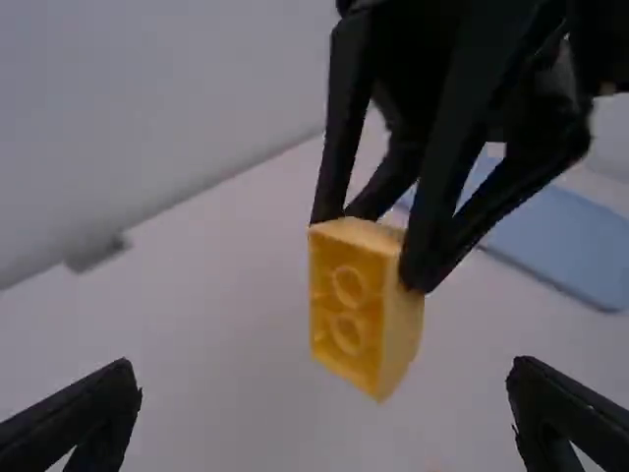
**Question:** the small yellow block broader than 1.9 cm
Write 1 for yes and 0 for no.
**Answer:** 1

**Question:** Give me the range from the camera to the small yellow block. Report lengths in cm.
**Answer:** Roughly 11.3 cm.

